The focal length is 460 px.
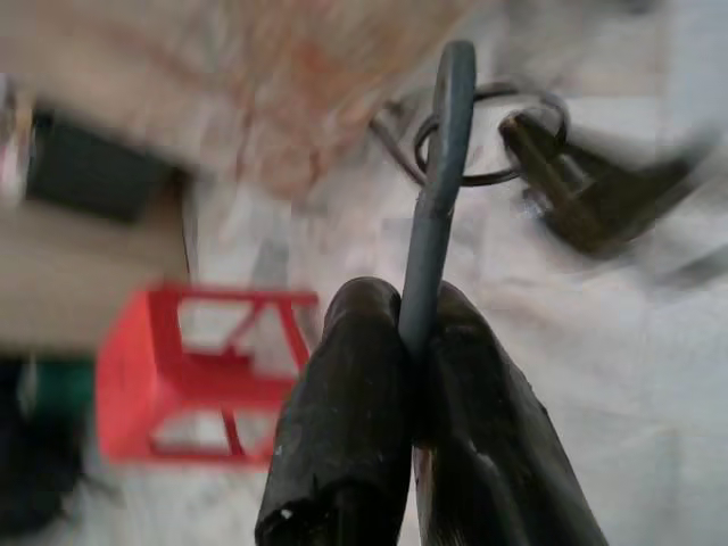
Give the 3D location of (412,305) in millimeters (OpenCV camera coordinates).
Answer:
(7, 6, 71)

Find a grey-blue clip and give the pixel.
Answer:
[438,193]

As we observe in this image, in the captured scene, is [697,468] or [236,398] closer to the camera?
[697,468]

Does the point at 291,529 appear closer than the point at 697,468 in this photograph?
Yes

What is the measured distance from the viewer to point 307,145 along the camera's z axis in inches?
32.82

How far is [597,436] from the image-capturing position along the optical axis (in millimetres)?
681

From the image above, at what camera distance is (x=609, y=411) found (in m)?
0.68

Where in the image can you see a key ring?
(489,141)

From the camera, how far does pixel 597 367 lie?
0.70 meters

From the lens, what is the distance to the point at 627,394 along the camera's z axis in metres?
0.66

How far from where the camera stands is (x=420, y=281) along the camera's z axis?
0.07m

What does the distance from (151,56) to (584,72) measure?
72.9 centimetres

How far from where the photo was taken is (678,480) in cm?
60.5

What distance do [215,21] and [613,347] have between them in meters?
0.75

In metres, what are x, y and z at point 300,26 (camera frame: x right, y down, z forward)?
(-0.097, -0.351, 0.657)

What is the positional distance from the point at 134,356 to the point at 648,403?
841 mm

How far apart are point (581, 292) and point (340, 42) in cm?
55.4

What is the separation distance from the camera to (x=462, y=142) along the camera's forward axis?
0.07 meters

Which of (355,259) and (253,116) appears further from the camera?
(355,259)
